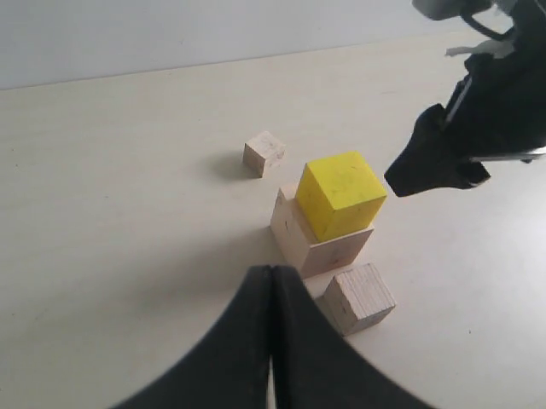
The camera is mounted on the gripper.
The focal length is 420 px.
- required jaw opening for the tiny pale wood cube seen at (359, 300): 6.9 cm
